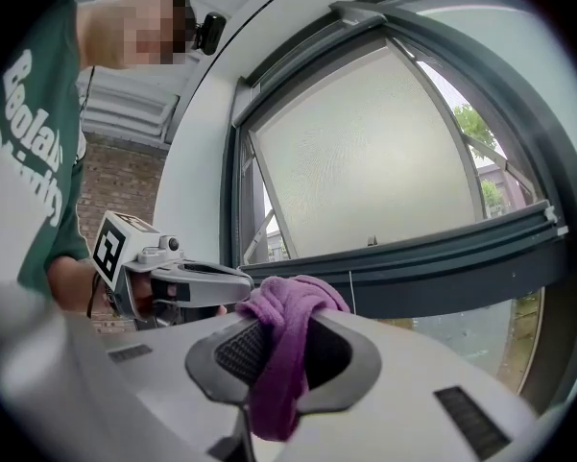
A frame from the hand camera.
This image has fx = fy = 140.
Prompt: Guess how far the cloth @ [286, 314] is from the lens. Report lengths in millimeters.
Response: 84 mm

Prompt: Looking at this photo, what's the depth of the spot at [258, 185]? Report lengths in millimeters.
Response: 701 mm

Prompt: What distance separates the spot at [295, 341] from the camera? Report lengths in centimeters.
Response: 7.2 cm

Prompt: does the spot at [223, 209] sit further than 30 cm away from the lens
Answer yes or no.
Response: yes

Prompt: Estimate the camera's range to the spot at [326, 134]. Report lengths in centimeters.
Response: 50.1 cm

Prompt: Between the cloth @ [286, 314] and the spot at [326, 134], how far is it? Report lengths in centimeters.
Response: 61.9 cm

